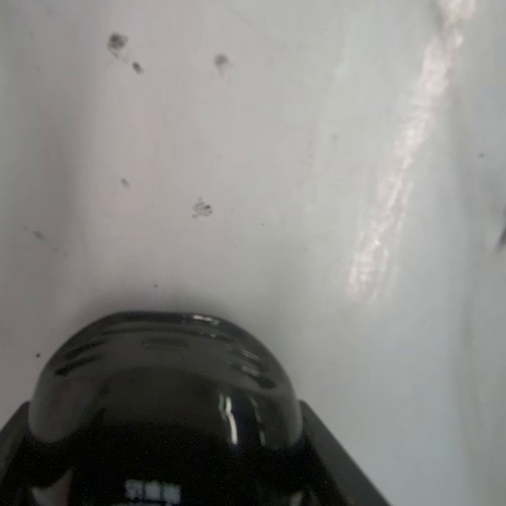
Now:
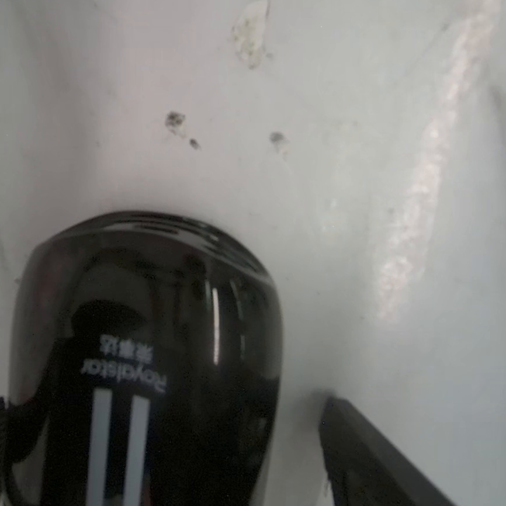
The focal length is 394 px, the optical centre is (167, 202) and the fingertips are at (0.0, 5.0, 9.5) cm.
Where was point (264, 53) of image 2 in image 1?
out of view
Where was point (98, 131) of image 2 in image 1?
[38, 53]
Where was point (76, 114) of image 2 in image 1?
[15, 35]
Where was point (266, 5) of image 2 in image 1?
out of view
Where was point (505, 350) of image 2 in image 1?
[450, 284]
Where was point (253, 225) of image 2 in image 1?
[198, 154]
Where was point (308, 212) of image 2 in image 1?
[251, 140]
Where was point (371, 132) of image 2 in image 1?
[316, 54]
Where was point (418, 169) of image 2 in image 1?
[363, 94]
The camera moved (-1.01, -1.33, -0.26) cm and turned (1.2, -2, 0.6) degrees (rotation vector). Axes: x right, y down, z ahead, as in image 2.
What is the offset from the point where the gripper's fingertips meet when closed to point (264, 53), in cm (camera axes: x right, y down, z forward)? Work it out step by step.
In image 1: out of view, so can't triangulate
Depth ~ 8.4 cm
Right of the camera ~ 2.1 cm
Down from the camera ~ -3.0 cm
Offset = (right, down, depth) - fingertips = (2.1, -3.0, 8.4) - (0.0, 5.0, 9.5) = (2.1, -8.0, -1.1) cm
Between the fingers? no
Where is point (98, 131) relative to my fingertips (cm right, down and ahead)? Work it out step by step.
In image 1: (38, 53)
Lens distortion: small
Corrected for the turn = (38, 53) rotated by (-1.2, 2, -0.6) degrees = (52, 65)
Parallax in y = 65 - 131 = -66 px
Pixels from centre = 65 - 202 = -137 px
Depth = (focal length * move down - pixels from centre * move ahead) / parallax = (394 * (-1.33) - (-137) * (-0.26)) / (-66) = (-524.02 - 35.62) / (-66) = -559.64 / (-66) = 8.5 cm
Right of the camera = (x - centre x) * depth / focal length = (98 - 167) * 8.5 / 394 = -1.5 cm
Down from the camera = (y - centre y) * depth / focal length = (131 - 202) * 8.5 / 394 = -1.5 cm
Offset = (right, down, depth) - fingertips = (-1.5, -1.5, 8.5) - (0.0, 5.0, 9.5) = (-1.5, -6.5, -1.0) cm
Between the fingers? no
